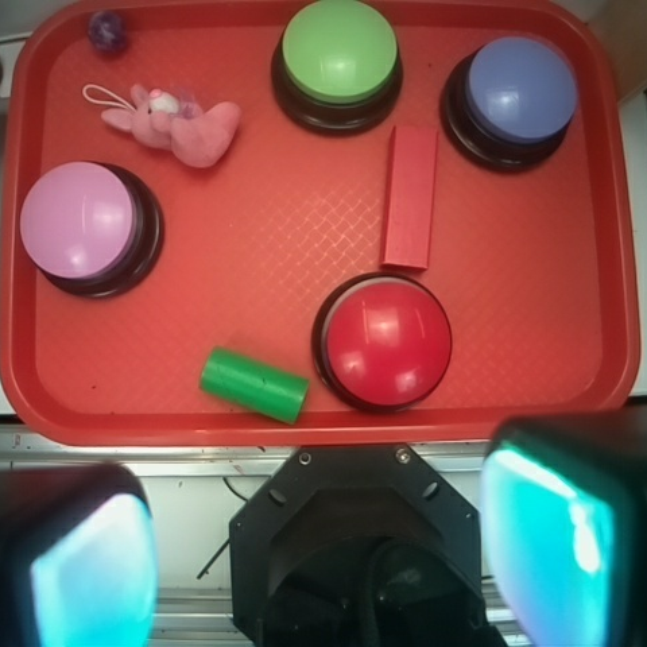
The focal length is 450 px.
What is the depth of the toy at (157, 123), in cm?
26.8
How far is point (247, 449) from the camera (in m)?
0.284
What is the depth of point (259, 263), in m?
0.290
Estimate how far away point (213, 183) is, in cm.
29.2
